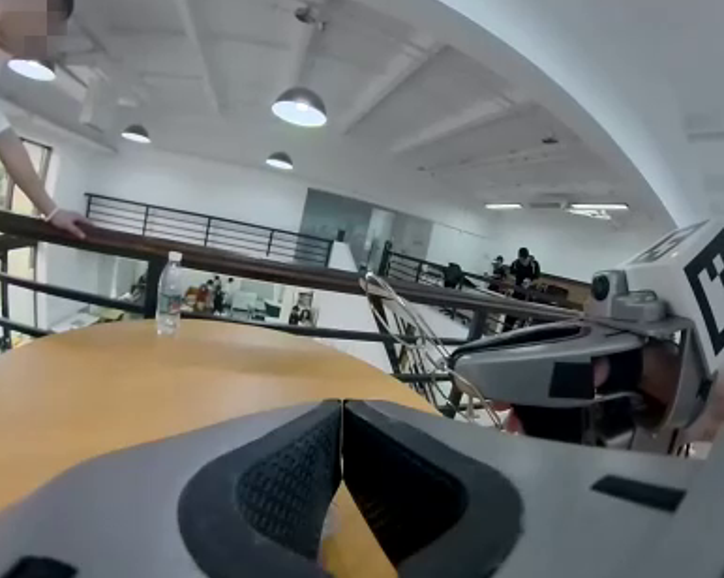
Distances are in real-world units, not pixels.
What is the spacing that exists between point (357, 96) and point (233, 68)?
2118 mm

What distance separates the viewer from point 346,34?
103.37 inches

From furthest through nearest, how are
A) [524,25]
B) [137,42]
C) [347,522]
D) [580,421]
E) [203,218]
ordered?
[203,218] → [137,42] → [524,25] → [347,522] → [580,421]

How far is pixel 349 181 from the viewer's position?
6.142 meters

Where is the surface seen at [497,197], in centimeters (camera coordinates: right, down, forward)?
(343.5, -222.1, 655.5)

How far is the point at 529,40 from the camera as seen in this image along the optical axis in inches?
40.32

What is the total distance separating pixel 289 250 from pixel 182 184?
277.4cm

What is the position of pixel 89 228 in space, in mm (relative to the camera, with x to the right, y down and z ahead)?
(-856, -175, 652)

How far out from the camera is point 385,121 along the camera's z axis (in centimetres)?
478.8

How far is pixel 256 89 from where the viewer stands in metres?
4.093

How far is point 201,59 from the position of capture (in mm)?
2951

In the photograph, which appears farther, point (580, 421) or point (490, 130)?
point (490, 130)

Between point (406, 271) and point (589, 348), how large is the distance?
272.18 inches

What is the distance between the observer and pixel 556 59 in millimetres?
1113

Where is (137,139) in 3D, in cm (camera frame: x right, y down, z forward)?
(-435.3, -285.5, 409.9)

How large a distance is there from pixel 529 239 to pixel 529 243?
93 mm

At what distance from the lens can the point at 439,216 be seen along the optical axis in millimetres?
6940

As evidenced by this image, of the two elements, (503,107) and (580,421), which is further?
(503,107)

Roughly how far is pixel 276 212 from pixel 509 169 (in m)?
5.066

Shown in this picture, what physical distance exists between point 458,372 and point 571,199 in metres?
7.121

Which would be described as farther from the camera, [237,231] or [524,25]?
[237,231]

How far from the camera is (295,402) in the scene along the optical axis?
57.9 centimetres

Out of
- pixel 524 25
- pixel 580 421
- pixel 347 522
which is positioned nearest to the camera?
pixel 580 421
